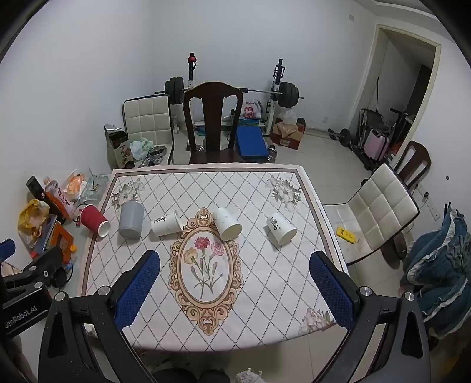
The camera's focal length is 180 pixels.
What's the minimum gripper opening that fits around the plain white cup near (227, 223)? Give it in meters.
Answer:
About 0.064 m across.
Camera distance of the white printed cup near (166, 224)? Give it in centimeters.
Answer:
It's 51.8 cm away.
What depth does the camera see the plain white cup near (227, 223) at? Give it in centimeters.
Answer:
52.8 cm from the camera.
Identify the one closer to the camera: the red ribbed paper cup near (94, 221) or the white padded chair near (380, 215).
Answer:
The nearer one is the red ribbed paper cup.
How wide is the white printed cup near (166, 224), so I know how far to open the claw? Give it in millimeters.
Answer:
61 mm wide.
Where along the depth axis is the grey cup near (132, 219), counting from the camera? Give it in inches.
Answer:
The grey cup near (132, 219) sits about 19.7 in away.
